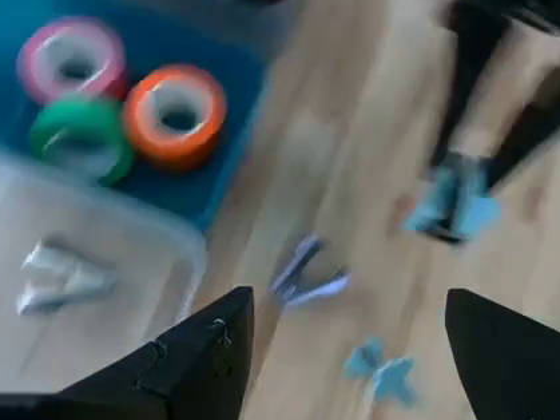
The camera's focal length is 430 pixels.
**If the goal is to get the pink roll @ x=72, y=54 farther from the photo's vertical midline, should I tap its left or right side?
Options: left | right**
right

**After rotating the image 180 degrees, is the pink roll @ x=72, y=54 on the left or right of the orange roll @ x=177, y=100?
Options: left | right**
right

